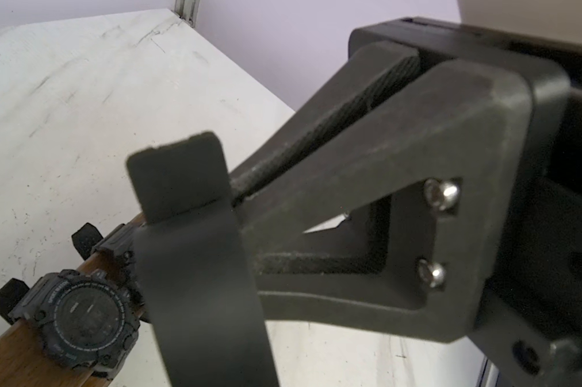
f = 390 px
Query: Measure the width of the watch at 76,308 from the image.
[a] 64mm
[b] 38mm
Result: a
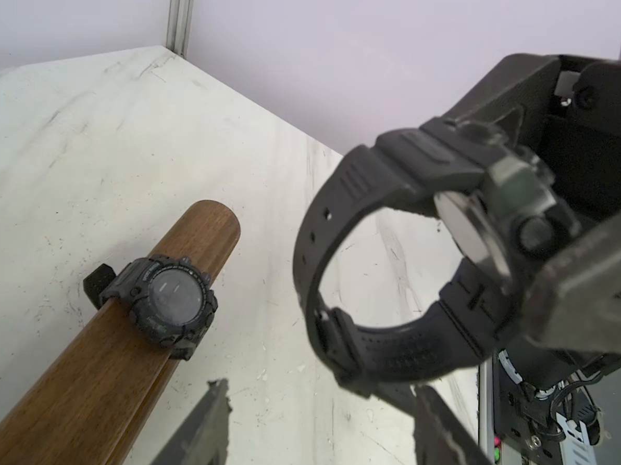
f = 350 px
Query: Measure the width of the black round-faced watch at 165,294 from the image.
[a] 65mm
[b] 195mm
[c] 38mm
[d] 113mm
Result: a
